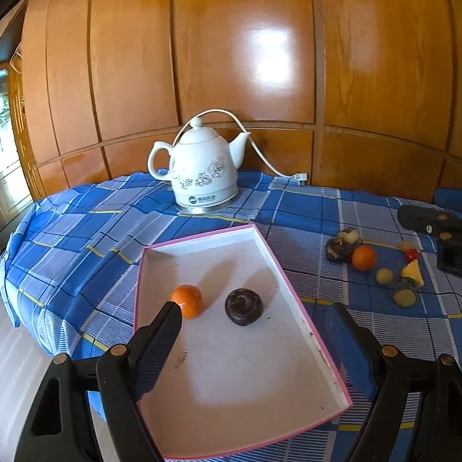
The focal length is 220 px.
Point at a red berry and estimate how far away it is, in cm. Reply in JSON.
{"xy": [411, 254], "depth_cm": 32.0}
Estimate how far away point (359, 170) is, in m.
0.527
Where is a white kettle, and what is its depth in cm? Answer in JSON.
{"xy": [203, 164], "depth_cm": 41.0}
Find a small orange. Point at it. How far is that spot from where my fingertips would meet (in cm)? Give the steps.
Where the fingertips would meet: at (252, 301), depth: about 13.1 cm
Small orange: at (187, 295), depth: about 24.1 cm
Ahead = object depth - fingertip depth = 24.1 - 13.1 = 11.0 cm
Right of the fingertips: about -7.5 cm
Down from the fingertips: about 2.4 cm
Straight-line distance = sqrt(ahead^2 + right^2 + down^2) = sqrt(11.0^2 + (-7.5)^2 + 2.4^2) = 13.5 cm
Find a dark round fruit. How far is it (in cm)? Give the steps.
Location: (243, 305)
Opposite edges: (227, 314), (260, 298)
Apparent span = sqrt((260 - 227)^2 + (314 - 298)^2) = 37 px
Physical span: about 4.2 cm
Depth = focal length * physical span / apparent span = 220 * 4.2 / 37 = 25.0 cm
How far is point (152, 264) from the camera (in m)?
0.331
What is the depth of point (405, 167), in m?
0.480
